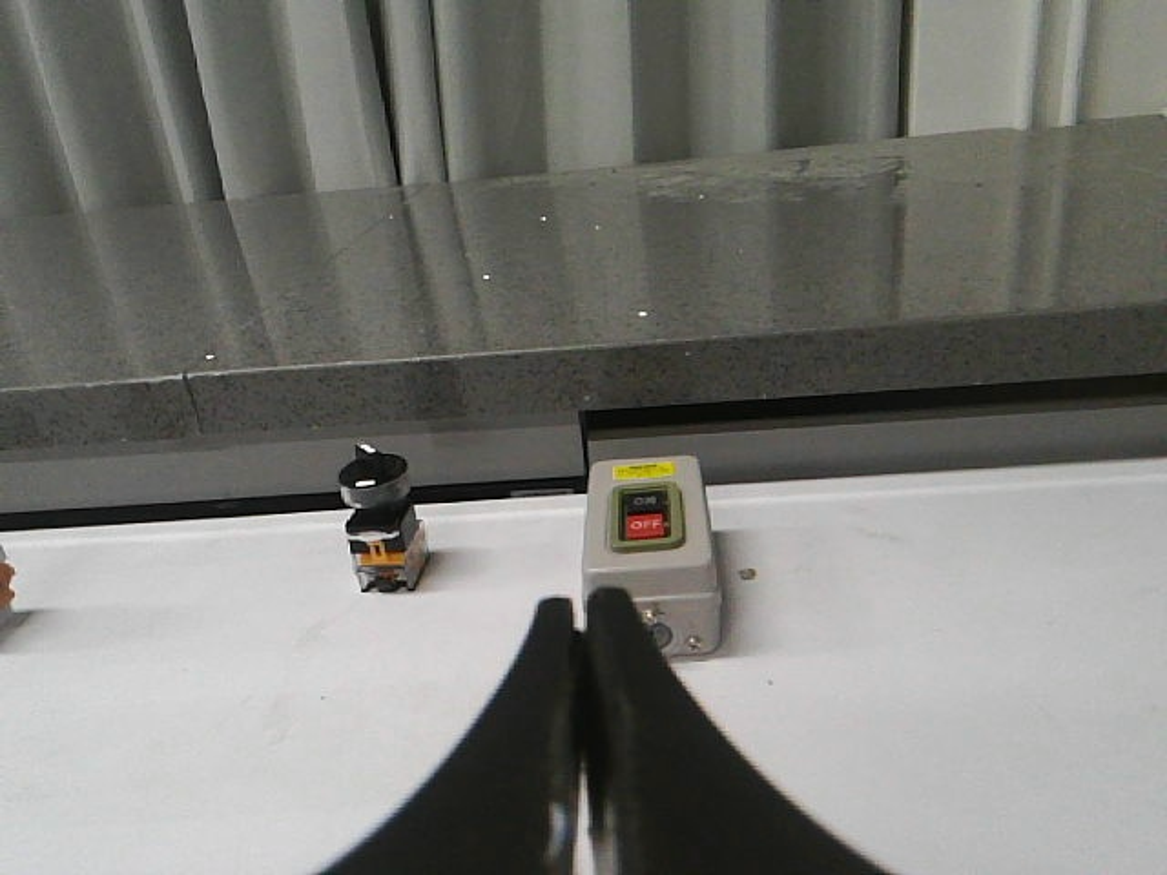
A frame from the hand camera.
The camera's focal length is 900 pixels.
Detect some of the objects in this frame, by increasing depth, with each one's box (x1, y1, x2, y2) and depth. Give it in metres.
gray control box: [584, 456, 722, 656]; 0.394 m
black cylindrical device: [337, 443, 429, 592]; 0.445 m

